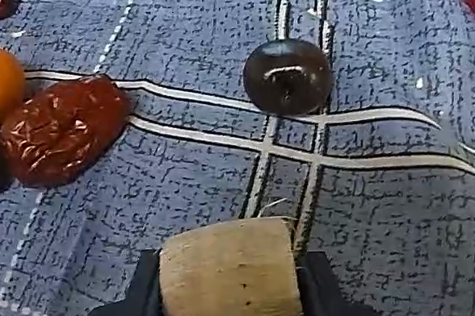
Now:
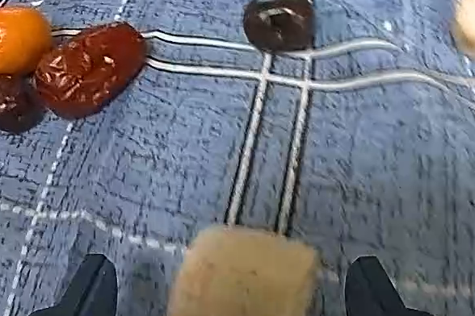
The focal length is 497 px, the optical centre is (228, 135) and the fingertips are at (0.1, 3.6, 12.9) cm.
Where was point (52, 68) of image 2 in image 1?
[14, 136]
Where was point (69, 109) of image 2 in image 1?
[37, 179]
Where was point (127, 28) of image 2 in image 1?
[105, 83]
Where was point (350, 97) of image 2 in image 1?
[368, 181]
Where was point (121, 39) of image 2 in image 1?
[97, 99]
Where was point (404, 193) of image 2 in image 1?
[421, 311]
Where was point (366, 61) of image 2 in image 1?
[391, 136]
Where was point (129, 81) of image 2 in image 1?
[108, 147]
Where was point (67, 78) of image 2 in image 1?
[31, 148]
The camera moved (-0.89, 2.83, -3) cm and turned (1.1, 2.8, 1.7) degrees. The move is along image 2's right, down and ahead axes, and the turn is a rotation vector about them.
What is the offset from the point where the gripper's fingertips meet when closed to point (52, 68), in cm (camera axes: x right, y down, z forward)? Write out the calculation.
Same point in image 1: (14, 136)
Lens distortion: significant, but it mostly cancels in the depth
Without the rotation = (14, 136) rotated by (-1.1, -2.8, -1.7) degrees = (-15, 153)
Shift in y = 153 - 68 = 85 px
Pixels from centre = 153 - 135 = 18 px
Depth = (focal length × move down - pixels from centre × move ahead) / shift = (497 × 2.83 - 18 × (-3)) / 85 = (1406.51 - (-54)) / 85 = 1460.51 / 85 = 17.2 cm
Right of the camera ≈ -6.4 cm
Down from the camera ≈ -2.4 cm
Offset = (right, down, depth) - fingertips = (-6.4, -2.4, 17.2) - (0.1, 3.6, 12.9) = (-6.5, -6.0, 4.3) cm
Would the fingertips close on that exact spot? no
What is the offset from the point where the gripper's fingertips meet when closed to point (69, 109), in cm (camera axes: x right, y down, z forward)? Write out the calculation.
Same point in image 1: (37, 179)
Lens distortion: significant, but it mostly cancels in the depth
Without the rotation = (37, 179) rotated by (-1.1, -2.8, -1.7) degrees = (10, 196)
Shift in y = 196 - 109 = 87 px
Pixels from centre = 196 - 135 = 61 px
Depth = (focal length × move down - pixels from centre × move ahead) / shift = (497 × 2.83 - 61 × (-3)) / 87 = (1406.51 - (-183)) / 87 = 1589.51 / 87 = 18.3 cm
Right of the camera ≈ -6.1 cm
Down from the camera ≈ -1.0 cm
Offset = (right, down, depth) - fingertips = (-6.1, -1.0, 18.3) - (0.1, 3.6, 12.9) = (-6.2, -4.6, 5.4) cm
Would the fingertips close on that exact spot? no
